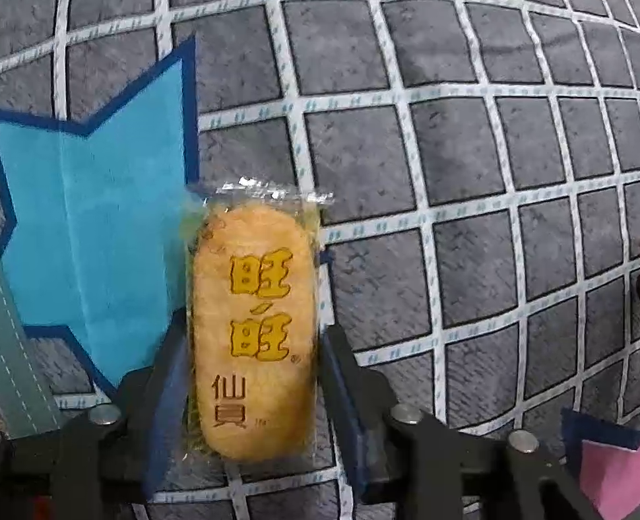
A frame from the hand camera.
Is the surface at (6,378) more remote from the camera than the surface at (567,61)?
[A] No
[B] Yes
A
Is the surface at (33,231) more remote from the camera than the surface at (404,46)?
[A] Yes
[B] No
B
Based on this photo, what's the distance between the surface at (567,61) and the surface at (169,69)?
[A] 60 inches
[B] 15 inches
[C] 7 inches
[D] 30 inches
C
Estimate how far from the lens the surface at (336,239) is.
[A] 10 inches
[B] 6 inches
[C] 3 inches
B
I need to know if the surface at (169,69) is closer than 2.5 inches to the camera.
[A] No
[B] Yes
A
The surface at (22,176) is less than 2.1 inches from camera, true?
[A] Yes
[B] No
B
